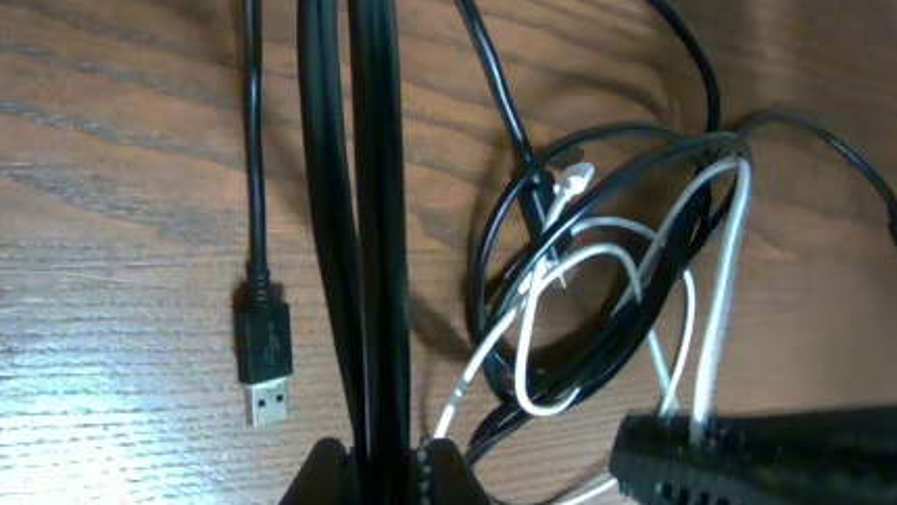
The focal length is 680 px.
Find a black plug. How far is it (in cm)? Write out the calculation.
Location: (265, 314)
Opposite edges: (236, 349), (291, 349)
Span in the image = 291 - 236 = 55 px
Real span ≈ 1.5 cm
Depth = focal length · real span / span in the image = 680 · 1.5 / 55 = 18.5 cm
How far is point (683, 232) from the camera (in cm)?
26.4
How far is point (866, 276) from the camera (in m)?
0.352
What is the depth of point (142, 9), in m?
0.163
